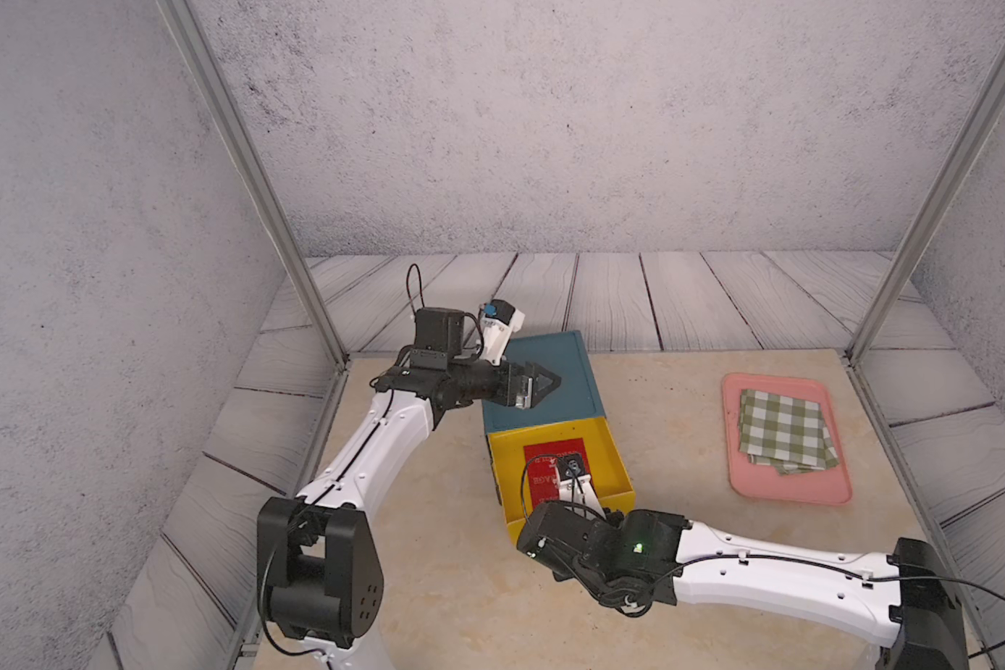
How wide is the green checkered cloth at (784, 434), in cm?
18.3
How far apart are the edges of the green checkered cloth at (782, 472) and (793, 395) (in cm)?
17.8
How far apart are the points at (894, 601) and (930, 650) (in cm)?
3.9
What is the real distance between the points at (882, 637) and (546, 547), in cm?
29.7
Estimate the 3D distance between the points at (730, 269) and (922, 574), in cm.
77.9
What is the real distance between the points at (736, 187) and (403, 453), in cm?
75.9
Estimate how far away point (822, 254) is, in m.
1.086
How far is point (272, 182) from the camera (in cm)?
95.9
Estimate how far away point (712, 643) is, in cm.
83.6
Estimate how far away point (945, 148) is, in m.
0.921
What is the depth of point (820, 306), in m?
1.183
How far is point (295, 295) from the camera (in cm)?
110.6
